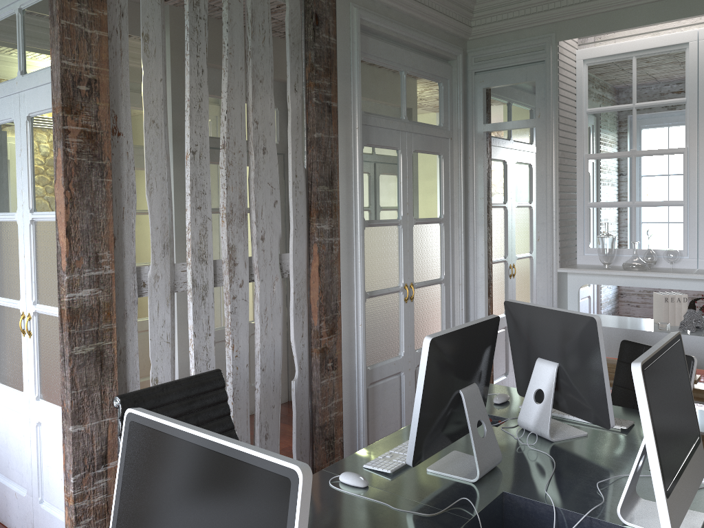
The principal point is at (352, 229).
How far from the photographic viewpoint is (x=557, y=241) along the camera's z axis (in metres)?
3.94

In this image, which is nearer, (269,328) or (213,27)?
(269,328)

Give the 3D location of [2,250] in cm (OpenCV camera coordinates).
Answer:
(-177, 10, 308)

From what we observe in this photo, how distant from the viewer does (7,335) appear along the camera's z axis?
308 cm

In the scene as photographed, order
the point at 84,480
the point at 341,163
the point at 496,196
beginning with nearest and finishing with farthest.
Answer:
the point at 84,480 → the point at 341,163 → the point at 496,196

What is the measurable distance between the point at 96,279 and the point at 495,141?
133 inches

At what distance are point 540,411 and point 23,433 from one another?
2.44 metres

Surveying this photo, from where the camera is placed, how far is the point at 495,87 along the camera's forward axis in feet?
13.8

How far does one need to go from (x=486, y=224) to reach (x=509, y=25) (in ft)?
4.39

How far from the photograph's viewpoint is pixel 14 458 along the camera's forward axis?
3.07m

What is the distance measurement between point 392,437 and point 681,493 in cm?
103

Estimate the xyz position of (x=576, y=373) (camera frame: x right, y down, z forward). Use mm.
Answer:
(822, 526, 2228)

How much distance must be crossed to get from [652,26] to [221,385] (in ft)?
11.3

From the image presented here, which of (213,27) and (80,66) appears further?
(213,27)

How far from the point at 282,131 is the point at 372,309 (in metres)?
2.10

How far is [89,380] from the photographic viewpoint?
7.03 ft

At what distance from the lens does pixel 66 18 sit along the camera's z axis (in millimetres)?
2069

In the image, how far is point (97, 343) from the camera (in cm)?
217

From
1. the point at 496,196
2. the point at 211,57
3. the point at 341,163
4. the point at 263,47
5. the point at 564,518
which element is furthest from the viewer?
the point at 496,196

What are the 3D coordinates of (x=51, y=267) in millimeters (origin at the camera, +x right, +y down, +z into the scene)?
(-1363, 168, 2759)

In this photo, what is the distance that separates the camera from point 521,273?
521 cm

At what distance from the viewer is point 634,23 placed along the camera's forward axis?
361 centimetres

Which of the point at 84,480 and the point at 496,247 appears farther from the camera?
the point at 496,247
